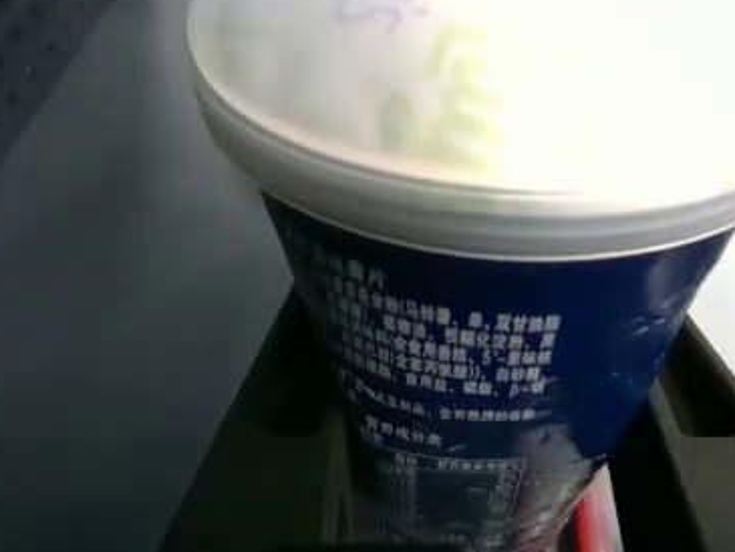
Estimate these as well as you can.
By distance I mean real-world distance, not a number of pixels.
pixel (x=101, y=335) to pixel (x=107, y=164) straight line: 11.6 cm.
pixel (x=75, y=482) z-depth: 25.7 cm.
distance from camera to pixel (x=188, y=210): 34.5 cm.
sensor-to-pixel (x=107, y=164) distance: 37.1 cm.
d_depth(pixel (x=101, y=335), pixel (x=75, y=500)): 4.6 cm.
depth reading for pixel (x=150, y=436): 26.7 cm.
